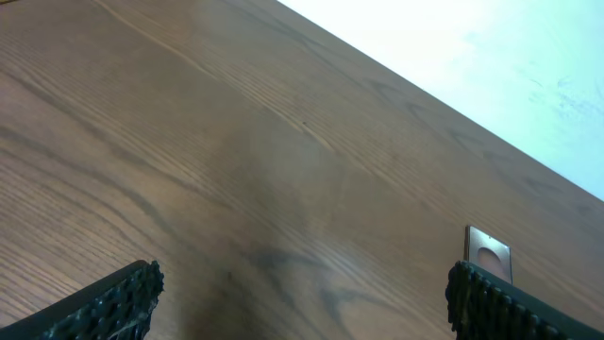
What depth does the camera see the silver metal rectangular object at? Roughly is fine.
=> 47 centimeters
